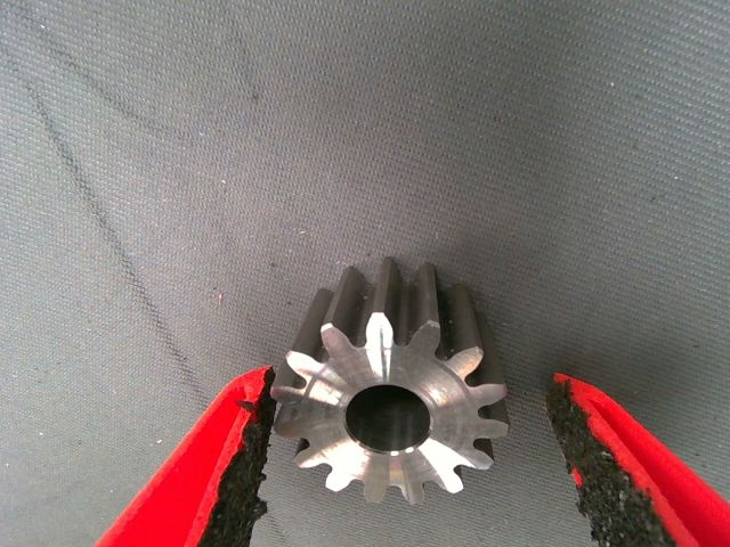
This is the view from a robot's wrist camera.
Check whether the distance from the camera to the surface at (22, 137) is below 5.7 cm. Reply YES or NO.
NO
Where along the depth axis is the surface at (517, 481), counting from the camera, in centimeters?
12.0
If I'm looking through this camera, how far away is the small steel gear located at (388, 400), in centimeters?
8.9
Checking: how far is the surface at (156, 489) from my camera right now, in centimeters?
6.1
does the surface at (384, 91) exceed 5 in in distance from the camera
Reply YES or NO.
NO
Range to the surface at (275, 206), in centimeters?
9.3
